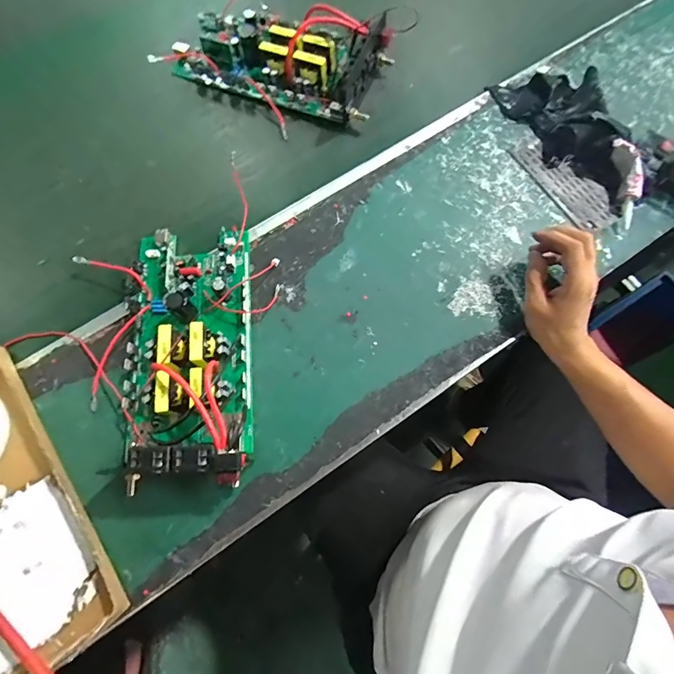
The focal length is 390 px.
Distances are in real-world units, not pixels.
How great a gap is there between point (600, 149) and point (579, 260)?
0.618ft

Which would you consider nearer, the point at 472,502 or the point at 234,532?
the point at 234,532

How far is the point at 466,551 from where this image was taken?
39.4 centimetres

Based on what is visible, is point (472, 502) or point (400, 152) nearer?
point (472, 502)

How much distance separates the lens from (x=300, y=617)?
100.3cm

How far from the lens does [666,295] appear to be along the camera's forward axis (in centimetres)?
97.8

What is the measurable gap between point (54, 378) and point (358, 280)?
1.160 feet

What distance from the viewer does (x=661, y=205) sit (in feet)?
1.61

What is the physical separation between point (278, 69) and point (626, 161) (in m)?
0.45

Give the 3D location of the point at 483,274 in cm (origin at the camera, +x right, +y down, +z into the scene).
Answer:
(17.5, -7.5, 46.4)

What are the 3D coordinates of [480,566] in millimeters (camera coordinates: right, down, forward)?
(131, 209, 354)

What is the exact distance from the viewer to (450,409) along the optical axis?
97.4 centimetres

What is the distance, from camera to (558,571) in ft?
0.86

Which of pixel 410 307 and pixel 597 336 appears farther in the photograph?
pixel 597 336

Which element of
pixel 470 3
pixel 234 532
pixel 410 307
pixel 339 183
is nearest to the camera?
pixel 234 532

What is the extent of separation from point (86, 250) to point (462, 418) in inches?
35.16

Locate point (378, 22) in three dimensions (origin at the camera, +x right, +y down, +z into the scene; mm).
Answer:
(52, -400, 494)

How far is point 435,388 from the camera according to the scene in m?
0.43

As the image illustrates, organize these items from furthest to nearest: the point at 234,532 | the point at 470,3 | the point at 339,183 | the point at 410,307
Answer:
the point at 470,3
the point at 339,183
the point at 410,307
the point at 234,532

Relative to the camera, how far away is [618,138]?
0.46 metres

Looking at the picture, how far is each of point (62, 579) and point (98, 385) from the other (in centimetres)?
18.8

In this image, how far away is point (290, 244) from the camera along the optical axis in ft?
1.54

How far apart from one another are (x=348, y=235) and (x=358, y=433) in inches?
9.22
